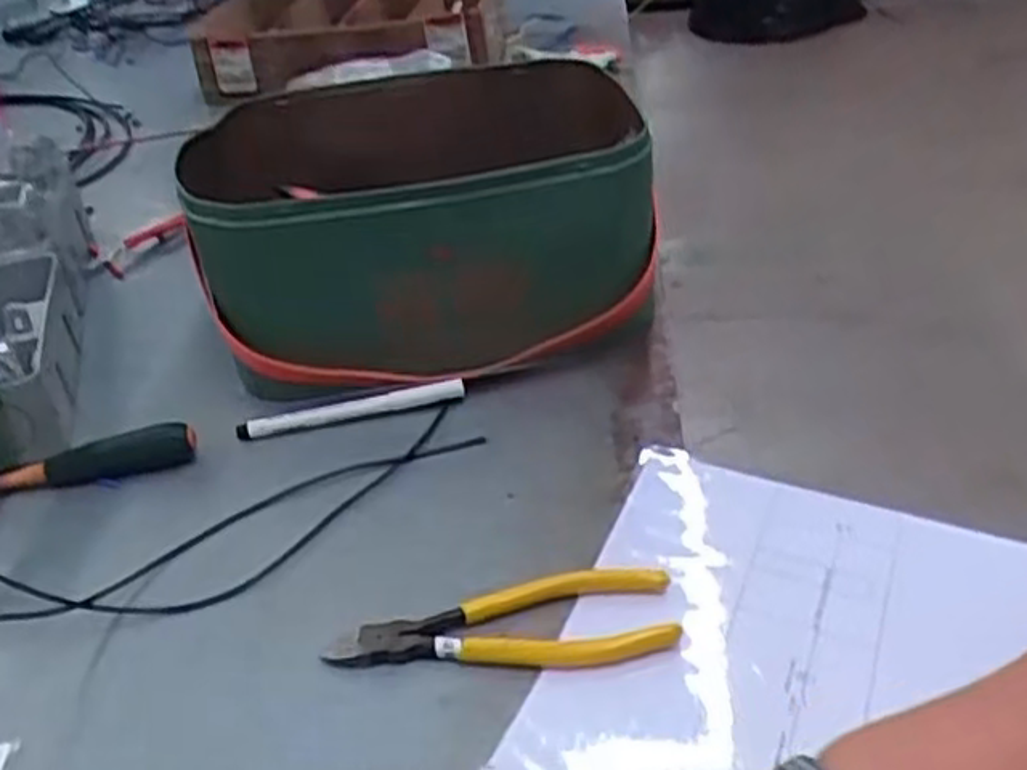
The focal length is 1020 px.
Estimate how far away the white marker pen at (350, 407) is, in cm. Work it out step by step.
Edges: (236, 433), (464, 387)
Real span parallel to the image plane: about 14.8 cm
Span in pixels = sqrt((464 - 236)^2 + (433 - 387)^2) = 233 px
Distance from the camera = focal length * real span / span in pixels = 1020 * 14.8 / 233 = 64.8 cm
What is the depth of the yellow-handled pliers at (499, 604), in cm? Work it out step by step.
Edges: (327, 663), (672, 622)
Real span parallel to the image plane: about 16.6 cm
Span in pixels = sqrt((672 - 327)^2 + (663 - 622)^2) = 347 px
Distance from the camera = focal length * real span / span in pixels = 1020 * 16.6 / 347 = 48.8 cm
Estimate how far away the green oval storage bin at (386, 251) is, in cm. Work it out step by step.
Edges: (192, 260), (652, 196)
Real span parallel to the image plane: about 33.6 cm
Span in pixels = sqrt((652 - 192)^2 + (260 - 196)^2) = 464 px
Distance from the camera = focal length * real span / span in pixels = 1020 * 33.6 / 464 = 73.9 cm
